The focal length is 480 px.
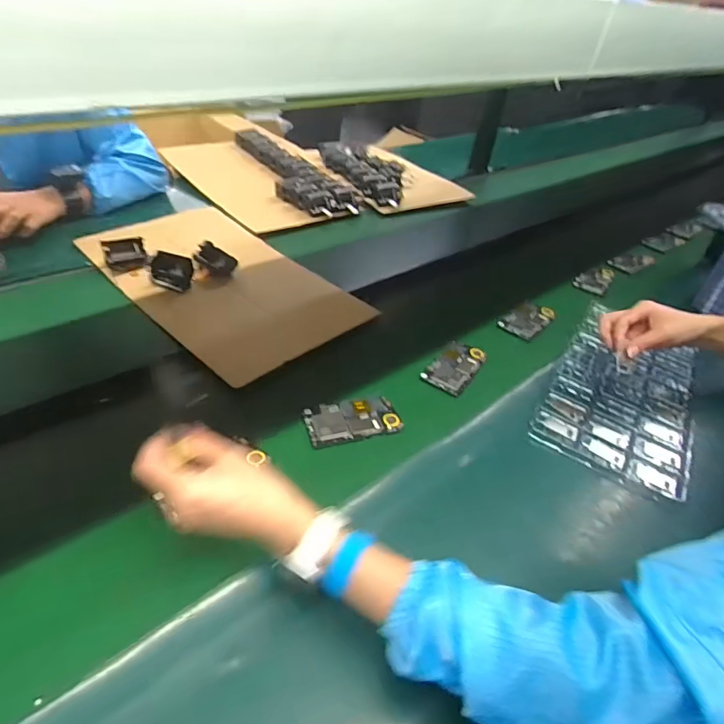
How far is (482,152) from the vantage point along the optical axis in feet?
4.741

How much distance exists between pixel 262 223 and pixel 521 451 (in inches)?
29.97

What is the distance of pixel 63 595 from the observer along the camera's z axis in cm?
53.5

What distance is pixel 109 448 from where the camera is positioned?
2.035ft

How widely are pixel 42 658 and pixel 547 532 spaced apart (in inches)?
22.44

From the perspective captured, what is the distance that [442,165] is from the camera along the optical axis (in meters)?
1.549

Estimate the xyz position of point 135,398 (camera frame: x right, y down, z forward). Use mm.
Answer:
(-296, 48, 625)

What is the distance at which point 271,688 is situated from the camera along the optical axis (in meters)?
0.398

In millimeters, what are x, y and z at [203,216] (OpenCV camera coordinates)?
(-324, -298, 981)

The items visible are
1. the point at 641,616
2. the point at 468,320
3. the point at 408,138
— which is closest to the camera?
the point at 641,616

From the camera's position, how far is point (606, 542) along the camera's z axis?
20.84 inches

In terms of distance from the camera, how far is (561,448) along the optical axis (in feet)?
2.063

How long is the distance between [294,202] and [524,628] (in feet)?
3.216

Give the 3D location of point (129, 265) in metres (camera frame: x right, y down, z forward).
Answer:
(-0.404, -0.168, 0.835)

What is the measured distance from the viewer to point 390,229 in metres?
1.122

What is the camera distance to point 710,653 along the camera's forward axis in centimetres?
31.5

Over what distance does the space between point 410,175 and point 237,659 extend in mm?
1195

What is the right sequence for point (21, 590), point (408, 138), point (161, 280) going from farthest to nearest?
point (408, 138), point (161, 280), point (21, 590)

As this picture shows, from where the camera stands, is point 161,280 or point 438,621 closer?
point 438,621

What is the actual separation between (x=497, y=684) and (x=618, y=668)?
0.083 meters

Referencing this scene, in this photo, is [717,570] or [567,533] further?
[567,533]

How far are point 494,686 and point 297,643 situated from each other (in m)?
0.170

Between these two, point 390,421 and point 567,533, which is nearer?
point 567,533
